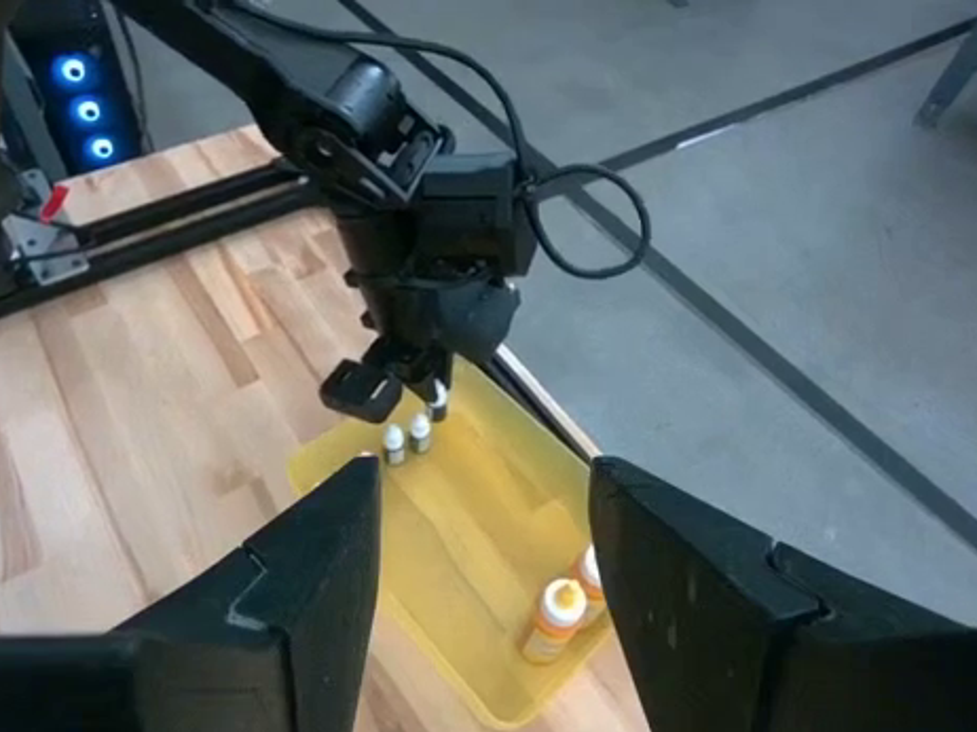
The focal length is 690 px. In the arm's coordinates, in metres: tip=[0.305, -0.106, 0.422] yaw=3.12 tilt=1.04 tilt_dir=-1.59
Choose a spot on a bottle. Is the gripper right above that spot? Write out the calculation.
Bottle: pixel (557, 620)
Spot straight below the gripper: below the picture
Gap right in the picture ≈ 0.069 m
Gap up in the picture ≈ 0.102 m
Picture right, in the arm's axes = (cos(yaw), sin(yaw)) = (cos(3.12), sin(3.12)) = (-1.000, 0.022)
Picture up, in the arm's axes = (-sin(yaw), cos(yaw)) = (-0.022, -1.000)
Move = gap right × picture right + gap up × picture up = 0.069 × (-1.000, 0.022) + 0.102 × (-0.022, -1.000) = (-0.071, -0.100) m
New position = tip + move = (0.305, -0.106) + (-0.071, -0.100) = (0.234, -0.206) m
Distance to move = √((-0.071)² + (-0.100)²) = 0.123 m
Lined up (within 0.02 m)? 0.123 ≥ 0.02, so no
